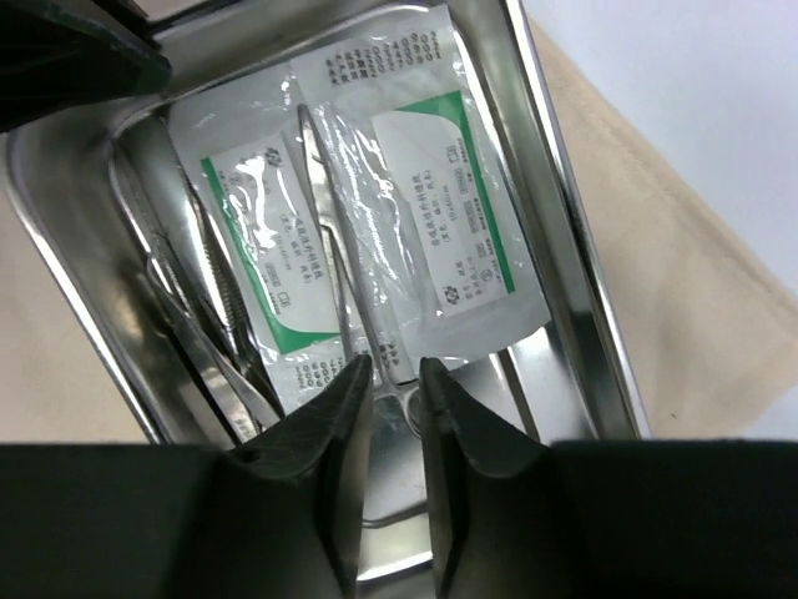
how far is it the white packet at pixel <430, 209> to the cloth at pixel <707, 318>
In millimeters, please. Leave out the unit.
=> 127
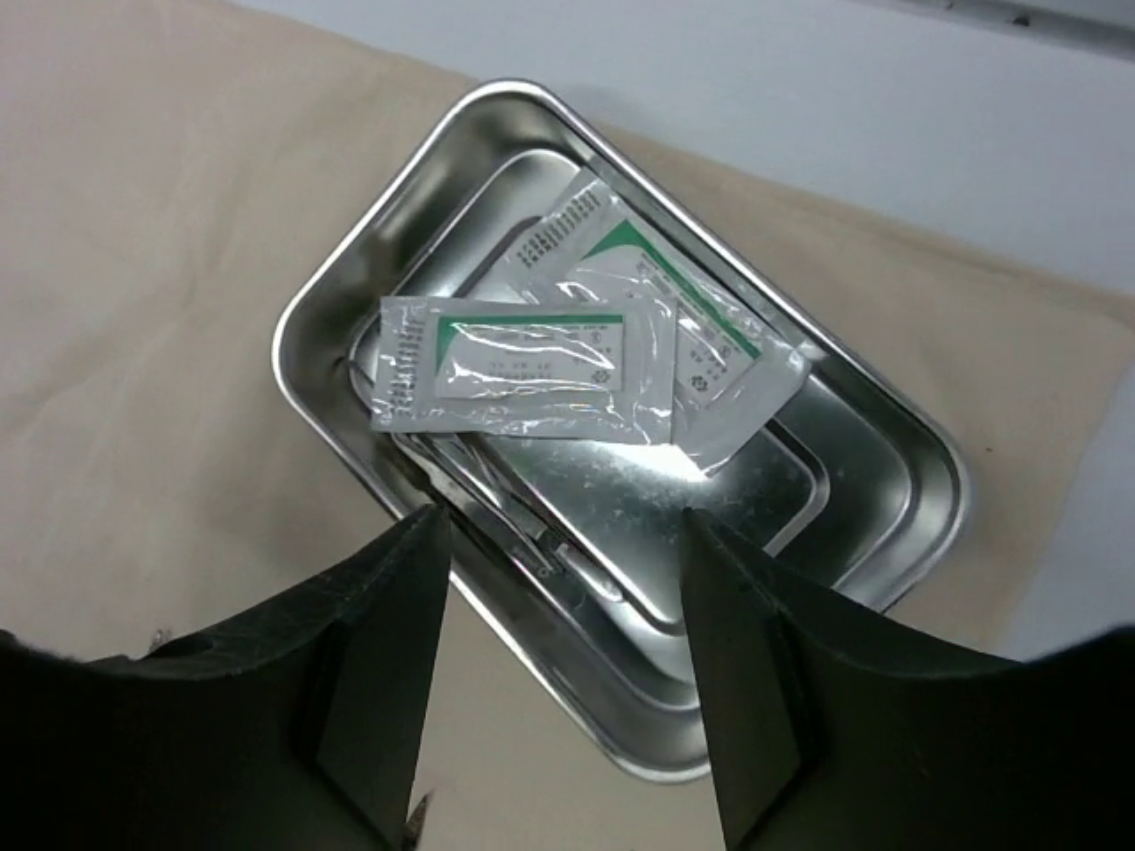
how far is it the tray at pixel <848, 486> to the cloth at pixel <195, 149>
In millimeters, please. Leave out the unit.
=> 349
